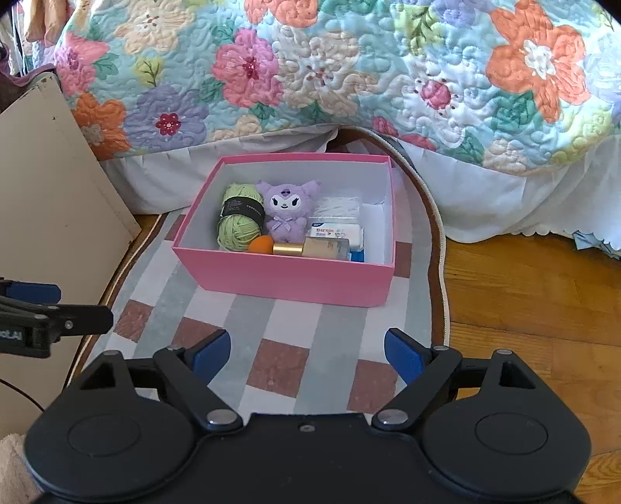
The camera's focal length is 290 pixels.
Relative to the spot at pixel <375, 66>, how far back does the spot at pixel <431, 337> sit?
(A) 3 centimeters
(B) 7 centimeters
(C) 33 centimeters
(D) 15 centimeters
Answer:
(B) 7 centimeters
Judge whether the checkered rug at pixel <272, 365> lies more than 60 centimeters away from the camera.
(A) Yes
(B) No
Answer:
(B) No
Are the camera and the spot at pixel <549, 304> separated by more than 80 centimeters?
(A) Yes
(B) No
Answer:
(B) No
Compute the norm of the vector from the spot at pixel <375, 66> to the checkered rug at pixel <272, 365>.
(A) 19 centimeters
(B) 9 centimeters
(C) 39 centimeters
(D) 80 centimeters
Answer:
(C) 39 centimeters
